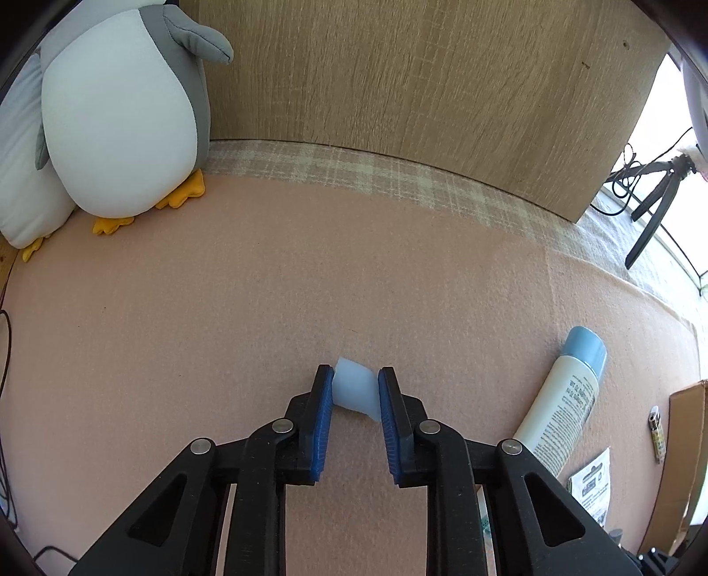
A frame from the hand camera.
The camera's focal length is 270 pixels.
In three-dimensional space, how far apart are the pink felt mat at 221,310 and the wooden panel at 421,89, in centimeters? 20 centimeters
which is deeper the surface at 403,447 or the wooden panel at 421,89 the wooden panel at 421,89
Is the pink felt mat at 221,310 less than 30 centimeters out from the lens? yes
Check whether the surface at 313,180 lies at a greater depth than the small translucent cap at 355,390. yes
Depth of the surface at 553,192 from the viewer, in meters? 0.19 meters
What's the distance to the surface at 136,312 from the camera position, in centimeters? 12 centimeters
